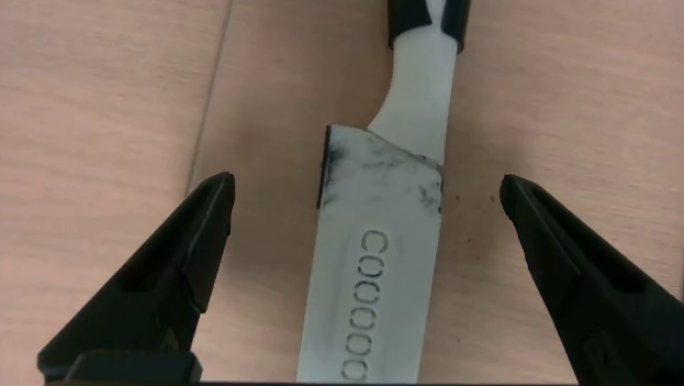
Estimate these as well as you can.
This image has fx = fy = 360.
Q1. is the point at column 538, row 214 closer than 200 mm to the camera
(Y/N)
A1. Y.

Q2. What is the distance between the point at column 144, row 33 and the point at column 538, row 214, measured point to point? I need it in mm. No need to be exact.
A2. About 180 mm.

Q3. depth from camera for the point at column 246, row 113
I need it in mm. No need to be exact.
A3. About 165 mm.

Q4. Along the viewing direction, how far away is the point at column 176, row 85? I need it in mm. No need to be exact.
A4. About 164 mm.

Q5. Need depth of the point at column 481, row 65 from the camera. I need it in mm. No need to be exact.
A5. About 171 mm.

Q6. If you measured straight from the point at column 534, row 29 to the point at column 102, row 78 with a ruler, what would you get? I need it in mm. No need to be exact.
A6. About 205 mm.

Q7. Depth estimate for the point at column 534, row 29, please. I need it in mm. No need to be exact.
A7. About 175 mm.

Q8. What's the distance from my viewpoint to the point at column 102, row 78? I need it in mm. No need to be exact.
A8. About 163 mm.

